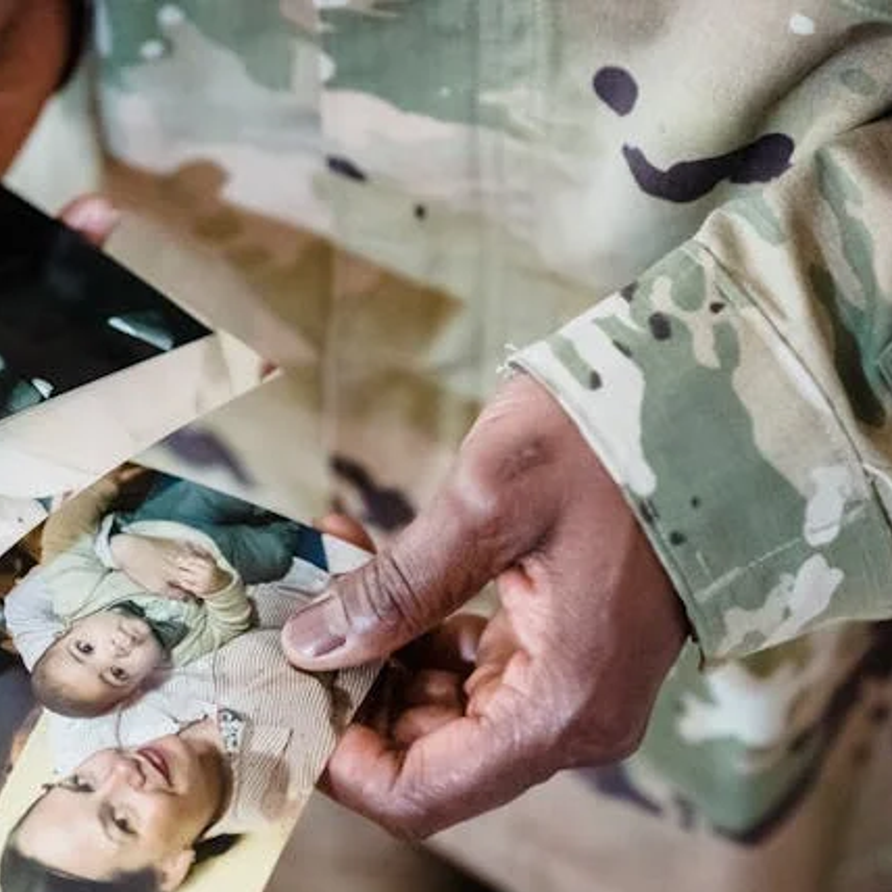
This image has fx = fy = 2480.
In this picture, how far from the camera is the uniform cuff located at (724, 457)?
0.64 m

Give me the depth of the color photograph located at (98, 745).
0.65 m

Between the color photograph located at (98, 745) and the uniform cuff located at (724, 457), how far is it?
0.18 m

